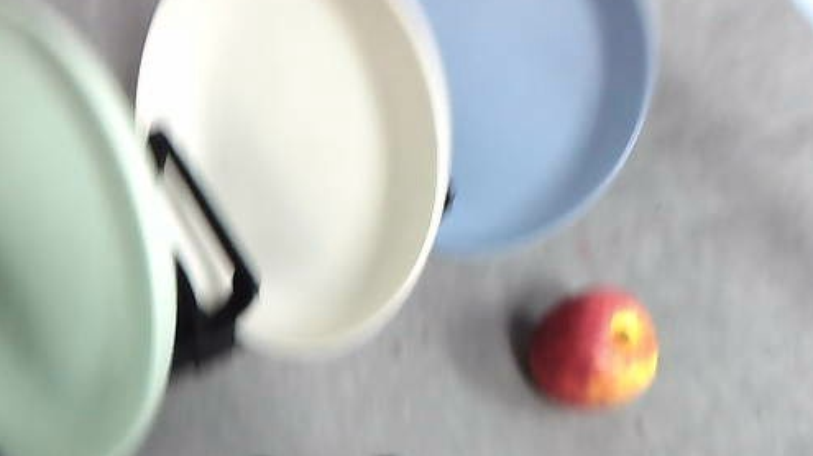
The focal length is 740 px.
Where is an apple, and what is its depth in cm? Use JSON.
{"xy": [593, 346], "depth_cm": 45.7}
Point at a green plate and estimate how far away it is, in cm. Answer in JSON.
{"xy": [23, 209], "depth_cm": 33.7}
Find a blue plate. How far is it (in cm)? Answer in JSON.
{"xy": [537, 18], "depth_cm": 44.1}
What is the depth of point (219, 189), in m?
0.422
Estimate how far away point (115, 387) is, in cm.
30.6
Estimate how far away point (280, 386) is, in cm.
44.2
